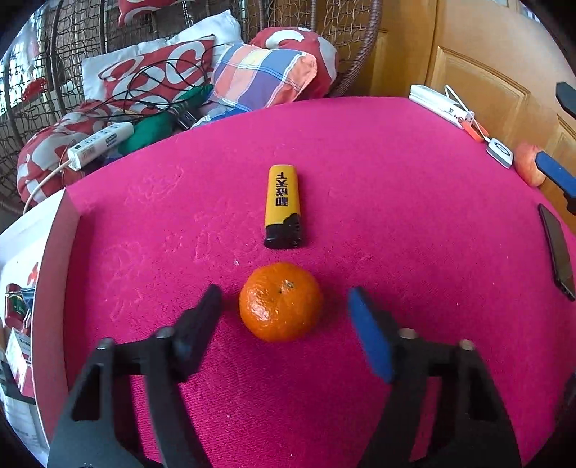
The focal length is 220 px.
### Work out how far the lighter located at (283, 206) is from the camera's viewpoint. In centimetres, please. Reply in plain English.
The lighter located at (283, 206) sits 15.4 centimetres from the camera.

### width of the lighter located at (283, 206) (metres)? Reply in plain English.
To fit around the lighter located at (283, 206), the fingers should spread 0.025 metres.

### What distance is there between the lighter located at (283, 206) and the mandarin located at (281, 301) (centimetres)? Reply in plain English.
The 3D distance between the lighter located at (283, 206) and the mandarin located at (281, 301) comes to 7.7 centimetres.

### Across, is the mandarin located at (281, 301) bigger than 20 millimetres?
yes

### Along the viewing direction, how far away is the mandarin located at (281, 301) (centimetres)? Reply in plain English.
The camera sees the mandarin located at (281, 301) at a depth of 9.5 centimetres.

